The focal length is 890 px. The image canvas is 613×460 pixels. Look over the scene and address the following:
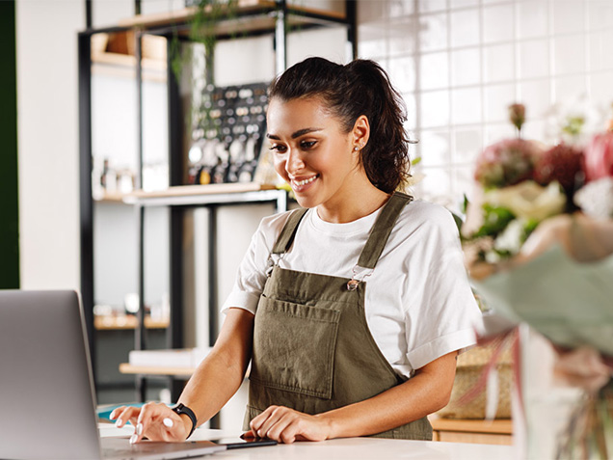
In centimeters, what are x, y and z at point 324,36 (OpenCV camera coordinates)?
(7, -76, 349)

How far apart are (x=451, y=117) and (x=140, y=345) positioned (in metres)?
1.56

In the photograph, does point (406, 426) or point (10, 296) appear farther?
point (406, 426)

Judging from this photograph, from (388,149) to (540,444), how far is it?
1.18m

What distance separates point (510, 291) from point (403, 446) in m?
0.68

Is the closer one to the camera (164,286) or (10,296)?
(10,296)

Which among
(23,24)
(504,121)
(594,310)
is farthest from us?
(23,24)

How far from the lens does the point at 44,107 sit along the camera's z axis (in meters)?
4.26

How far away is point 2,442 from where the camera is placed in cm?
134

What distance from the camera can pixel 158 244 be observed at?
5.42 meters

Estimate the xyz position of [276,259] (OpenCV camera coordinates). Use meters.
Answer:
(-0.07, 0.07, 2.01)

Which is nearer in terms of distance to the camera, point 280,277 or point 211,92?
point 280,277

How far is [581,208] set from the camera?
37.4 inches

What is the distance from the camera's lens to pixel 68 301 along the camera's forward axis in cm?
123

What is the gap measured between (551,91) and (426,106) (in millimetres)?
470

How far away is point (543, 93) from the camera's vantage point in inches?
120

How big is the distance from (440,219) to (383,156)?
0.83 feet

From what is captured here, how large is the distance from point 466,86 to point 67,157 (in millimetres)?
1995

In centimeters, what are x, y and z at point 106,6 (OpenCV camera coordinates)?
(-94, -105, 419)

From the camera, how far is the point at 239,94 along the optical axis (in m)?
3.51

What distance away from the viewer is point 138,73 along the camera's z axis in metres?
3.69

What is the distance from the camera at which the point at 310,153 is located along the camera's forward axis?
1913mm

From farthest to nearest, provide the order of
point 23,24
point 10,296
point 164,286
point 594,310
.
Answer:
1. point 164,286
2. point 23,24
3. point 10,296
4. point 594,310
